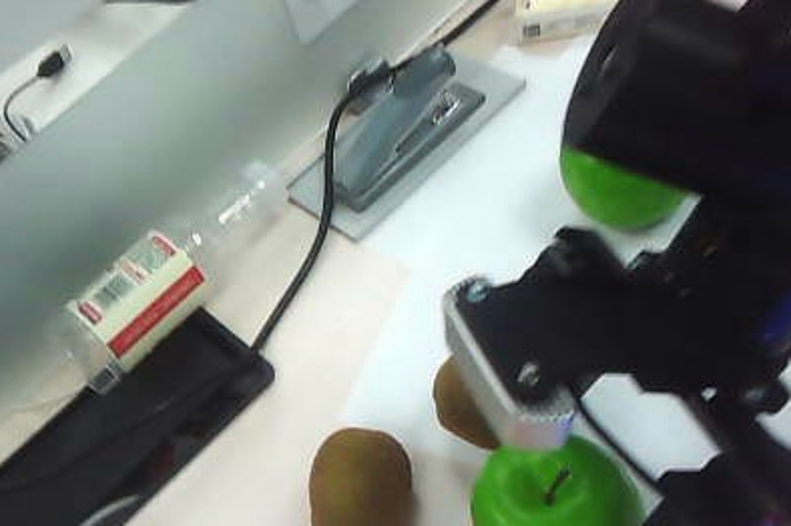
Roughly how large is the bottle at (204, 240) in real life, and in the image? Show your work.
Physical size ≈ 19.9 cm
Opposite edges: (73, 359), (277, 175)
Size in the image = sqrt((277 - 73)^2 + (359 - 175)^2) = 275 px
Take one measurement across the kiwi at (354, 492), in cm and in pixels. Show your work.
Physical size ≈ 5.7 cm
Opposite edges: (310, 492), (412, 492)
Size in the image = 412 - 310 = 102 px
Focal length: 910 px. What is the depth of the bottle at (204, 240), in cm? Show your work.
Distance = focal length * physical size / size in the image = 910 * 19.9 / 275 = 65.9 cm
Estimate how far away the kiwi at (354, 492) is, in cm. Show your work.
Distance = focal length * physical size / size in the image = 910 * 5.7 / 102 = 50.9 cm
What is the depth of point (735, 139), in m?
0.294
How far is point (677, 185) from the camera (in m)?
0.318
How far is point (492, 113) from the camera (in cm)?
68.5
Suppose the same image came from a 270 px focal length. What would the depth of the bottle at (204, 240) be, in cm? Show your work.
Distance = focal length * physical size / size in the image = 270 * 19.9 / 275 = 19.5 cm
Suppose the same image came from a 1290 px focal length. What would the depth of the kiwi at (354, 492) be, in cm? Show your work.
Distance = focal length * physical size / size in the image = 1290 * 5.7 / 102 = 72.1 cm
